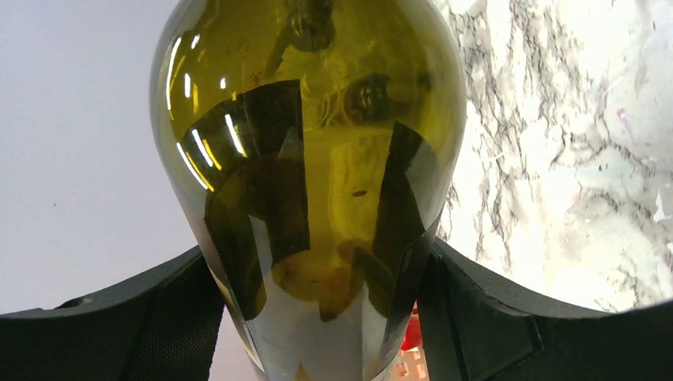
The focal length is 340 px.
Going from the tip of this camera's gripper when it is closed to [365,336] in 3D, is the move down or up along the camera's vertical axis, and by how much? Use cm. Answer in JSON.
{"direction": "down", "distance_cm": 2.1}

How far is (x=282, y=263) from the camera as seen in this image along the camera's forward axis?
7.7 centimetres

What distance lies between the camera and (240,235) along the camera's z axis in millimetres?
75

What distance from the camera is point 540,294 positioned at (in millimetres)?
81

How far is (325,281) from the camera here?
0.261 ft

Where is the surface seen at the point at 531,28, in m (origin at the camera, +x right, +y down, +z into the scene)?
(0.161, -0.139, 0.285)

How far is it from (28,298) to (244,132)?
698 mm

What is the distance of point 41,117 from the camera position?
547 millimetres

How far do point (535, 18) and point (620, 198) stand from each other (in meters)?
0.158

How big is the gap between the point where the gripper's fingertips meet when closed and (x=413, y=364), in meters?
0.317

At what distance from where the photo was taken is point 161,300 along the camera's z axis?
82mm

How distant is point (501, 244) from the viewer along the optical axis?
330 mm

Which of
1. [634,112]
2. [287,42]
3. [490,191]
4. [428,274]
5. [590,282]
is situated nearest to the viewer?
[287,42]

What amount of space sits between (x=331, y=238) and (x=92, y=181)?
0.650 metres

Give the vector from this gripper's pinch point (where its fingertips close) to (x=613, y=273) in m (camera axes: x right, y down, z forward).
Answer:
(0.200, 0.036, 0.090)

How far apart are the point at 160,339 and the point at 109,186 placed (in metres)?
0.614

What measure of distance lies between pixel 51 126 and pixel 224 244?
659mm

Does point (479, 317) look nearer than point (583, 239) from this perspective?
Yes

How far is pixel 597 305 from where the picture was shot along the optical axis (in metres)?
0.250

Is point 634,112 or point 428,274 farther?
point 634,112

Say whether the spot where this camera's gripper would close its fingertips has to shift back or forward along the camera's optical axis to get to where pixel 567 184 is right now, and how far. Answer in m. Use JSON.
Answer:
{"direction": "forward", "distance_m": 0.117}

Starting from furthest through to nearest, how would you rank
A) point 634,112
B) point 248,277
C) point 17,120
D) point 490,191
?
point 17,120
point 490,191
point 634,112
point 248,277

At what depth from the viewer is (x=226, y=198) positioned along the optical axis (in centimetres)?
7.0

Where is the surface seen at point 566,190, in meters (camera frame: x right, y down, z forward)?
(0.177, -0.004, 0.266)

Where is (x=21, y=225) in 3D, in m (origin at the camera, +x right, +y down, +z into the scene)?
(-0.503, 0.049, 0.537)

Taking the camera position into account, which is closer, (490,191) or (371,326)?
(371,326)

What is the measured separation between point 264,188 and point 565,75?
285 mm
